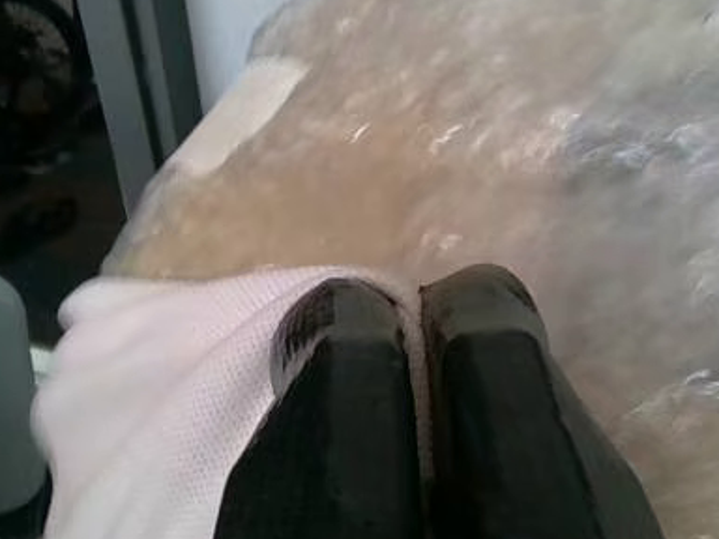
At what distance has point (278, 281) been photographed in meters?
0.110

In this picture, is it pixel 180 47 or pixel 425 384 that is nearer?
pixel 425 384

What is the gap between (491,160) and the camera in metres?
0.138

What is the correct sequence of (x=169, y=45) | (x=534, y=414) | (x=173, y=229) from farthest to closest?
1. (x=169, y=45)
2. (x=173, y=229)
3. (x=534, y=414)

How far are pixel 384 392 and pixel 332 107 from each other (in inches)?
3.74

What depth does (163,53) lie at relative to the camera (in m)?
0.686

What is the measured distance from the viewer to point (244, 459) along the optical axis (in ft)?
0.216

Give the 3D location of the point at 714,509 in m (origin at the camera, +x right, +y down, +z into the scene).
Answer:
(0.043, 0.029, 0.095)

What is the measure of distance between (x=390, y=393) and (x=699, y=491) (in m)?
0.050

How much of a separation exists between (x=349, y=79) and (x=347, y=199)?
24mm

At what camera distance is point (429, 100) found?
0.470 feet

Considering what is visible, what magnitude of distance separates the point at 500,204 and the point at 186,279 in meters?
0.061

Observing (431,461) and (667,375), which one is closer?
(431,461)

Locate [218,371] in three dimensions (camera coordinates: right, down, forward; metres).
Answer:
(-0.020, 0.014, 0.107)

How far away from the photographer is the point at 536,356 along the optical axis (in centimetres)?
7.2

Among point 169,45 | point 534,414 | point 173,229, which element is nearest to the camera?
point 534,414

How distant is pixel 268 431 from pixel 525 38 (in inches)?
3.94

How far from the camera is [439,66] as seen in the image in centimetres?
14.2

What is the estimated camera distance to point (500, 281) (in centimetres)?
8.9

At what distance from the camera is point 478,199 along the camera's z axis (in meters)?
0.137

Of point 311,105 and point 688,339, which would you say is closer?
point 688,339

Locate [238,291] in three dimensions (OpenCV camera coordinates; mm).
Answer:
(-19, 3, 122)
